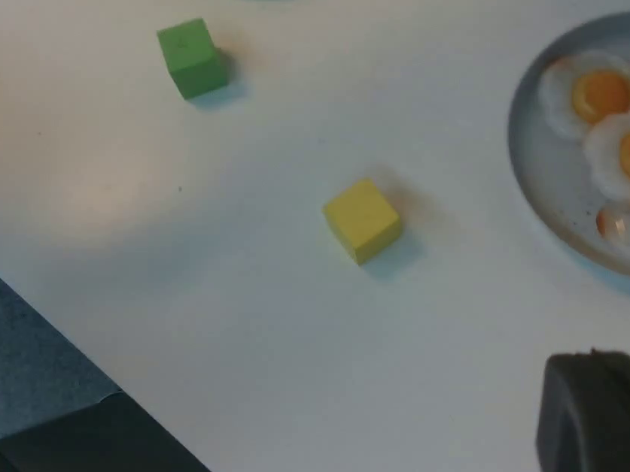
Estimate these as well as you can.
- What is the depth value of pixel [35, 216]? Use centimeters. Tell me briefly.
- I'd say 48.0 centimeters.
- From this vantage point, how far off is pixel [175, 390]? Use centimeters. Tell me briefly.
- It's 42.9 centimeters away.
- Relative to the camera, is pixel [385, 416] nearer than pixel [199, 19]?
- Yes
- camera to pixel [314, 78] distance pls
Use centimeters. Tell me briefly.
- I'd estimate 48.8 centimeters.
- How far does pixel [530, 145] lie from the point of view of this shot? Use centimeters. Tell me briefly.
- About 44.6 centimeters.
